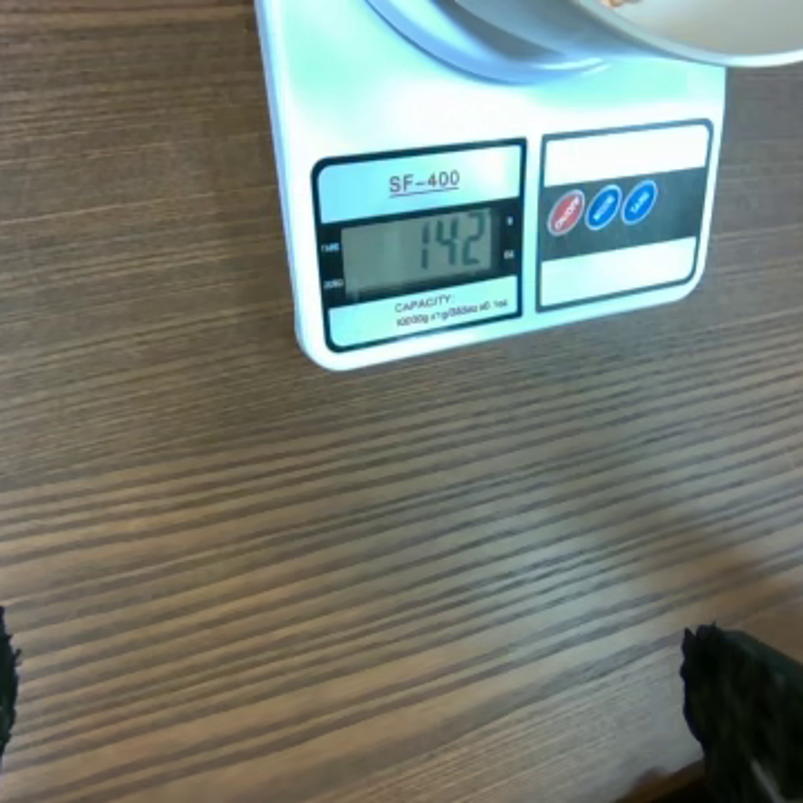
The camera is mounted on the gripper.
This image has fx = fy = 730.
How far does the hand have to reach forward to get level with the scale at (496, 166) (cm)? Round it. approximately 15 centimeters
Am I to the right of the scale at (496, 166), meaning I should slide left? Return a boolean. false
